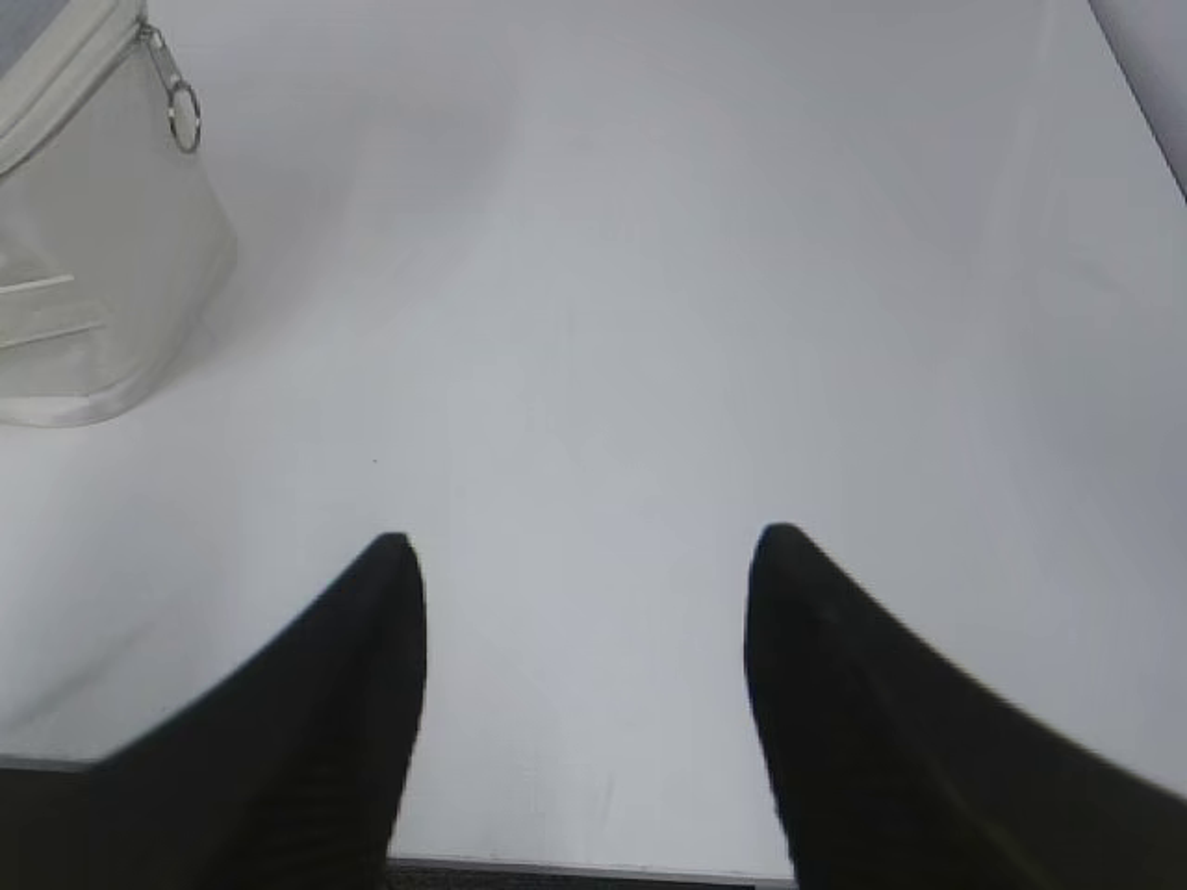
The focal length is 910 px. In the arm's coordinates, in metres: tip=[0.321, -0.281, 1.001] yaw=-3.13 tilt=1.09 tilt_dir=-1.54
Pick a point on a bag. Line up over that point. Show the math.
Bag: pixel (91, 241)
Where the gripper would land: below the image
Offset right in the image ≈ -0.194 m
Offset up in the image ≈ 0.222 m
Image right, in the arm's axes = (cos(yaw), sin(yaw)) = (cos(-3.13), sin(-3.13)) = (-1.000, -0.012)
Image up, in the arm's axes = (-sin(yaw), cos(yaw)) = (0.012, -1.000)
Move = offset right × image right + offset up × image up = -0.194 × (-1.000, -0.012) + 0.222 × (0.012, -1.000) = (0.197, -0.220) m
Target = tip + move = (0.321, -0.281) + (0.197, -0.220) = (0.518, -0.501) m
Distance to move = √(0.197² + (-0.220)²) = 0.295 m
Lined up before moving (within 0.02 m)? 0.295 ≥ 0.02, so no
